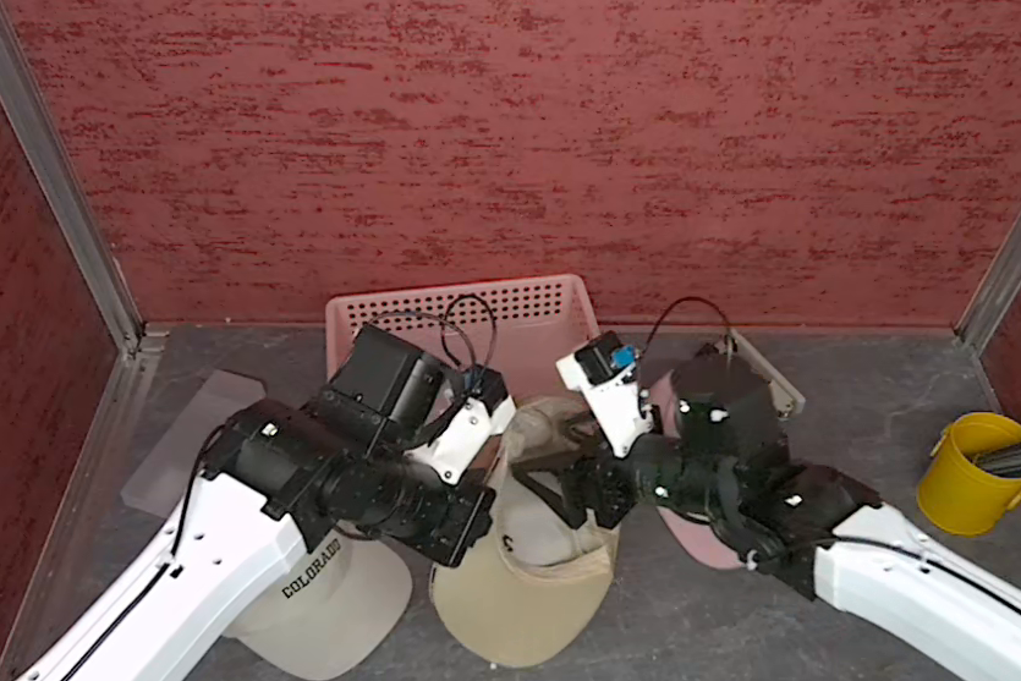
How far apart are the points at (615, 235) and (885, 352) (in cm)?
41.9
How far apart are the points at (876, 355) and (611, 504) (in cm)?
67.9
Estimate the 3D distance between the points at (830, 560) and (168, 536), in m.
0.398
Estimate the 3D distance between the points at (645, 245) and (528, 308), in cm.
17.8
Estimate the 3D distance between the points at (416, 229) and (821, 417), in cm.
57.5
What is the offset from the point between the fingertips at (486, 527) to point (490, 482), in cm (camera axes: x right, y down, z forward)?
0.5, -3.9, -1.4
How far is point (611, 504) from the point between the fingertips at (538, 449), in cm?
10.7
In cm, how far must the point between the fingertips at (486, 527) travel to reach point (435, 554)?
10.7
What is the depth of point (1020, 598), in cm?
50.6
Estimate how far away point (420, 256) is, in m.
1.180
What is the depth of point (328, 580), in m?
0.943
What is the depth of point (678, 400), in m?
0.628
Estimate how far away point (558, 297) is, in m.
1.213
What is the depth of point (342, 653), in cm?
92.0
